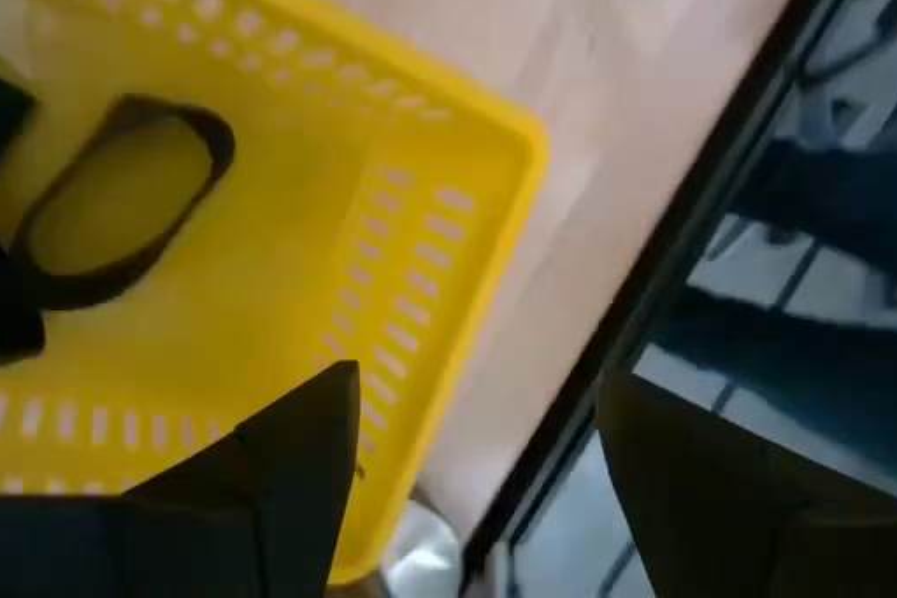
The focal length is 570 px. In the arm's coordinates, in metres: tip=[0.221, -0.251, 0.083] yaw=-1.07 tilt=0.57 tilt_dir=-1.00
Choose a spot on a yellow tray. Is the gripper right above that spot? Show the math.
Yellow tray: pixel (336, 258)
Spot straight below the gripper: (305, 279)
Offset right in the picture ≈ 0.010 m
Offset up in the picture ≈ 0.006 m
Picture right, in the arm's axes = (cos(yaw), sin(yaw)) = (cos(-1.07), sin(-1.07)) = (0.480, -0.877)
Picture up, in the arm's axes = (-sin(yaw), cos(yaw)) = (0.877, 0.480)
Move = offset right × picture right + offset up × picture up = 0.010 × (0.480, -0.877) + 0.006 × (0.877, 0.480) = (0.010, -0.006) m
Target = tip + move = (0.221, -0.251) + (0.010, -0.006) = (0.231, -0.257) m
Distance to move = √(0.010² + (-0.006)²) = 0.012 m
Lined up (within 0.02 m)? 0.012 < 0.02, so yes
